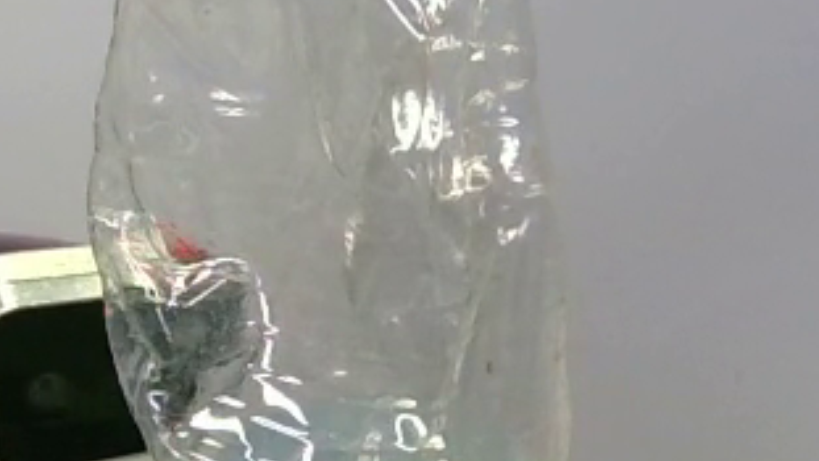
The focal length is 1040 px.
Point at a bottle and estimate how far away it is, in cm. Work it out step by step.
Position in the image: (327, 241)
Edges: (124, 384), (561, 364)
Size in the image = sqrt((561 - 124)^2 + (384 - 364)^2) = 437 px
Actual size: about 4.6 cm
Distance = focal length * actual size / size in the image = 1040 * 4.6 / 437 = 10.9 cm
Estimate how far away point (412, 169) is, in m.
0.101
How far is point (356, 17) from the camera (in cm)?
10.1
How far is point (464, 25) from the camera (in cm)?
10.3
